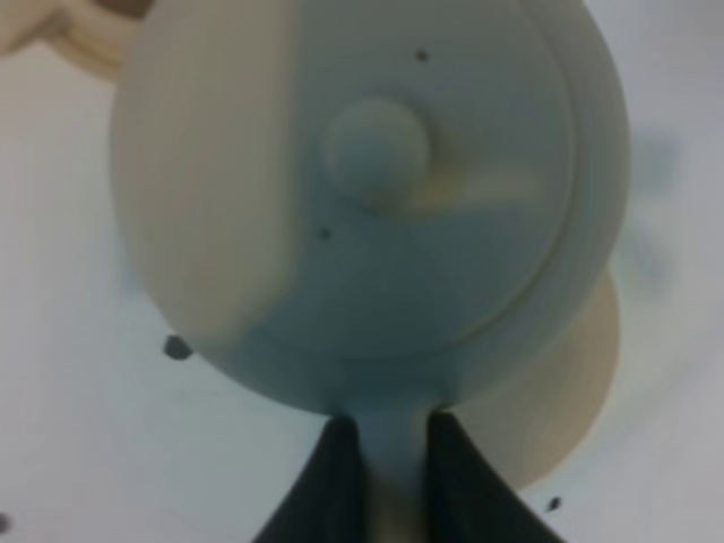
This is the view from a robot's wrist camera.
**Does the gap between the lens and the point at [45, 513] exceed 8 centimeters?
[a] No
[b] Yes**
[b] Yes

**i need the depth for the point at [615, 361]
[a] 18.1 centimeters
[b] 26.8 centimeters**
[b] 26.8 centimeters

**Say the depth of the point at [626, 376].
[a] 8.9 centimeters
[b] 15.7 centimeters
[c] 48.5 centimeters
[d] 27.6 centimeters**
[d] 27.6 centimeters

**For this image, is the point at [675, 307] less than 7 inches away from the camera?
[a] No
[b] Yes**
[a] No

